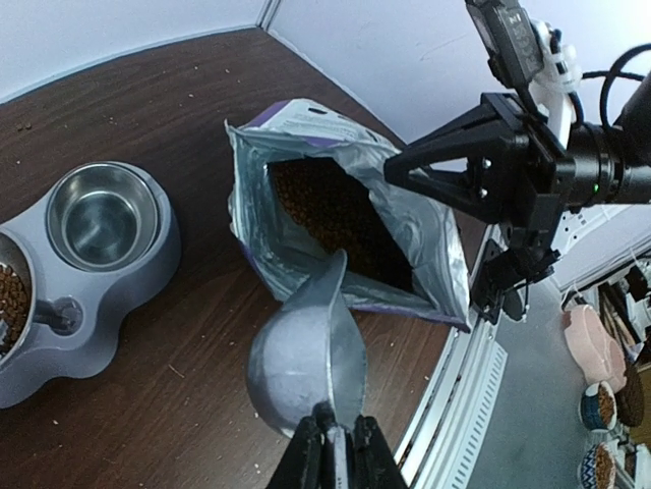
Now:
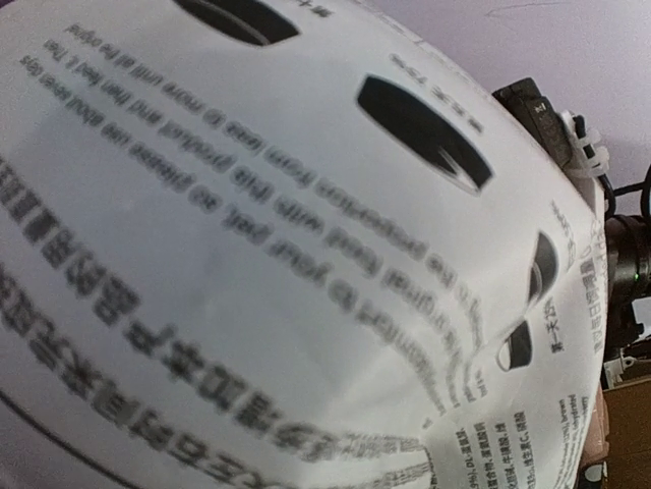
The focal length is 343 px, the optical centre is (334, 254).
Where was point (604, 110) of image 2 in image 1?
hidden
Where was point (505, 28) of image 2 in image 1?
[433, 65]
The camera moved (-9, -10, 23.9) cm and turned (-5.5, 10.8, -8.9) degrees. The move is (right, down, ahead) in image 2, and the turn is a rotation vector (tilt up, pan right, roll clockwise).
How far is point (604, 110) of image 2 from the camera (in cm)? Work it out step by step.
In image 1: hidden, so can't triangulate
Estimated depth ≈ 36.5 cm
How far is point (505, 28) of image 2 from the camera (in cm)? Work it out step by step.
In image 1: (433, 65)
Lens distortion: too large to triangulate
Estimated depth ≈ 37.4 cm
